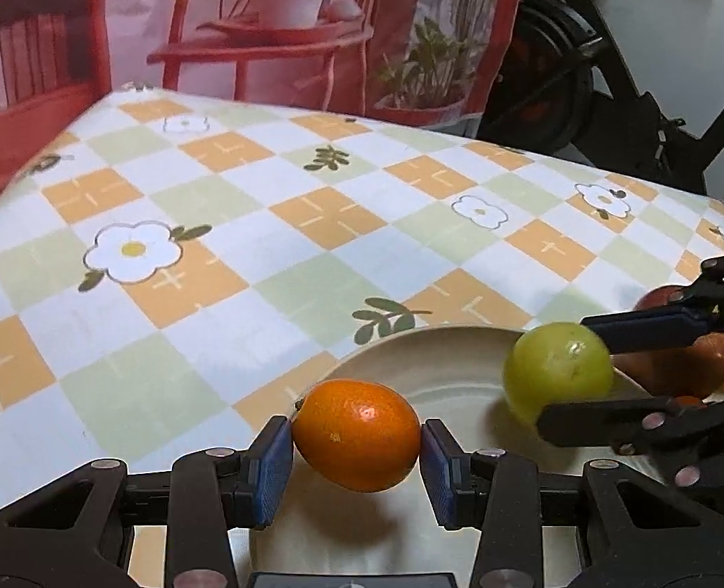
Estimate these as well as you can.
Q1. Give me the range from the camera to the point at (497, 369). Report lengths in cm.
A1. 23.1

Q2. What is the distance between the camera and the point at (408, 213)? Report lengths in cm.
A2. 35.0

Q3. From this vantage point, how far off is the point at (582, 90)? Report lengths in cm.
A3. 122.5

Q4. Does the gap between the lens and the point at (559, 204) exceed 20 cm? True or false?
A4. true

